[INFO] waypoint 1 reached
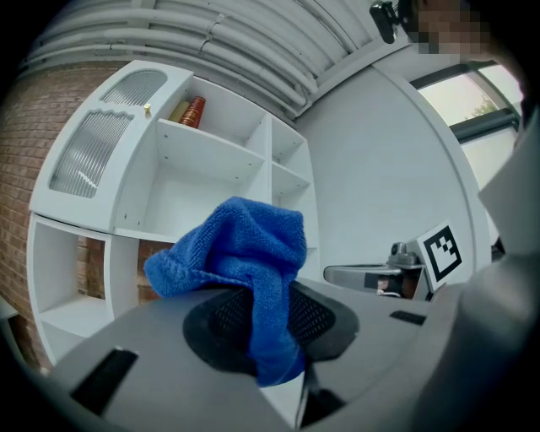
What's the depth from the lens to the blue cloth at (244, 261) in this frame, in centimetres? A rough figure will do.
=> 8 cm
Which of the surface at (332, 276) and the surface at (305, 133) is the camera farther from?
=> The surface at (305, 133)
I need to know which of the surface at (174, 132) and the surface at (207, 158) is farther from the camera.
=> The surface at (207, 158)
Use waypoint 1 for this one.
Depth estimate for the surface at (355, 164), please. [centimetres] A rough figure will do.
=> 76 cm
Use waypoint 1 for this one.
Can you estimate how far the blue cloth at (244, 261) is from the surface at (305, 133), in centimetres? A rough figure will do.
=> 145 cm
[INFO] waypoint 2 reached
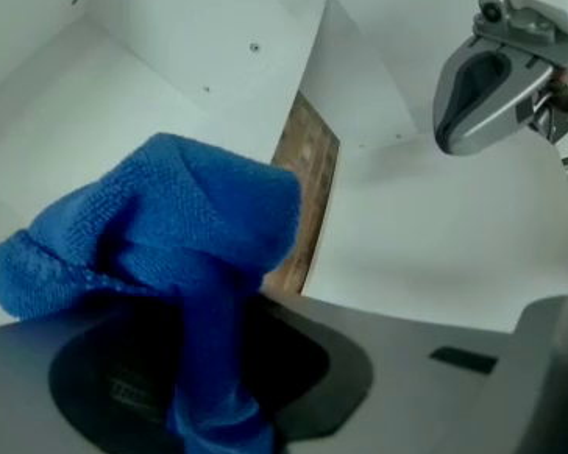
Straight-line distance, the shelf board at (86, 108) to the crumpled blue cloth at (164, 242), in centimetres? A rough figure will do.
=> 35 cm
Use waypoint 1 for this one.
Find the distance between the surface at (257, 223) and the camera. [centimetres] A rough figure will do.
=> 8 cm
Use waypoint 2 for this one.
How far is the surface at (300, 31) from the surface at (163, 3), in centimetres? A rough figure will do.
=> 20 cm
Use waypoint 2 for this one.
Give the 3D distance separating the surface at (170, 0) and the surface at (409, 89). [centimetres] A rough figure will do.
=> 62 cm
